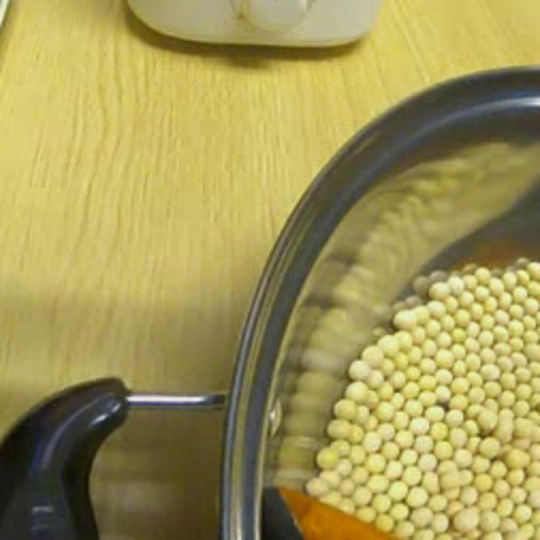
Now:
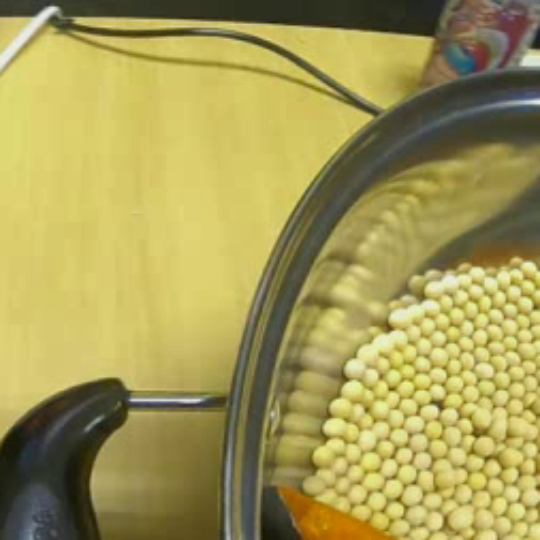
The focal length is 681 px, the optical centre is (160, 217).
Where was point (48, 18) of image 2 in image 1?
out of view
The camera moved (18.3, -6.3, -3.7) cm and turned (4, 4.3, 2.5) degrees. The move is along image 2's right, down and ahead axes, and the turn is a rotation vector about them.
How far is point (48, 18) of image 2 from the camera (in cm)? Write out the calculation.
Match in image 1: out of view, so can't triangulate
Depth ≈ 49.9 cm
